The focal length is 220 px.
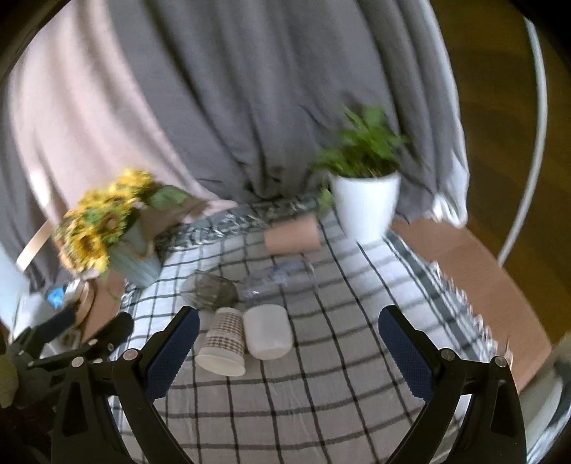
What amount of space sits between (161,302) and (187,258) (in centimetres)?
13.8

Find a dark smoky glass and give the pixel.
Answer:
(209, 291)

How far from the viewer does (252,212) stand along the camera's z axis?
1.833 ft

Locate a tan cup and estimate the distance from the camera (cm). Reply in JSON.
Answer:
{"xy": [293, 236], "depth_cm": 42.7}

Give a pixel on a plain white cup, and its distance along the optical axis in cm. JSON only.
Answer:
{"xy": [268, 332], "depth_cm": 27.7}

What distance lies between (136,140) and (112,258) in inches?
10.87

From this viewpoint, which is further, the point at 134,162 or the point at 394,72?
the point at 134,162

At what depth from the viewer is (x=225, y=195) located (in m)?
0.599

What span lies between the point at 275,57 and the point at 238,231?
41.6 centimetres

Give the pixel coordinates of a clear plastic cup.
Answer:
(278,280)

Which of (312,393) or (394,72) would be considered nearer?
(312,393)

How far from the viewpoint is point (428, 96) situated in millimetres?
291

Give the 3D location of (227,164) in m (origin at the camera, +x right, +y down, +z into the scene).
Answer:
(-0.140, -0.186, 0.468)

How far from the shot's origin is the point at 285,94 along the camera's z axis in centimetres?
35.2

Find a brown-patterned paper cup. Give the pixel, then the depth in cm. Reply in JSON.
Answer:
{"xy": [223, 343], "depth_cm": 26.6}

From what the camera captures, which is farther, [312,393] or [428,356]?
[312,393]

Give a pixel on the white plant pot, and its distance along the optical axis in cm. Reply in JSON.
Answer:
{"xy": [364, 205], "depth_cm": 37.8}

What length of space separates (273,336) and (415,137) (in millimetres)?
437

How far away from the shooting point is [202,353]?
25.4cm

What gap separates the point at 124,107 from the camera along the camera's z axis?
0.335m

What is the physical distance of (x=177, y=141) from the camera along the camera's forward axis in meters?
0.433

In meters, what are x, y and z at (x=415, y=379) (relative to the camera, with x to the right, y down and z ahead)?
(0.050, 0.053, 0.064)

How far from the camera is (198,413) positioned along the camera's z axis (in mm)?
236
